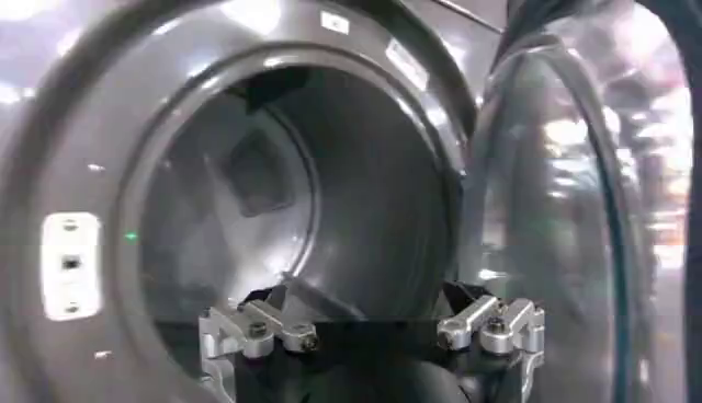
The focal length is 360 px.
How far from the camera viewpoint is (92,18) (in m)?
0.254

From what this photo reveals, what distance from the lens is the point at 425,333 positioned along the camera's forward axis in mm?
139

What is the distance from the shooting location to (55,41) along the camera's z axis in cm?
24.9

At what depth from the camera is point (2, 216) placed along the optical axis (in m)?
0.232

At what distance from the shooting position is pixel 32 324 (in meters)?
0.240

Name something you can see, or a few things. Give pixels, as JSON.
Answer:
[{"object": "door", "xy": [548, 219]}]

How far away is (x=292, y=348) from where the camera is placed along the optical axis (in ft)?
0.421
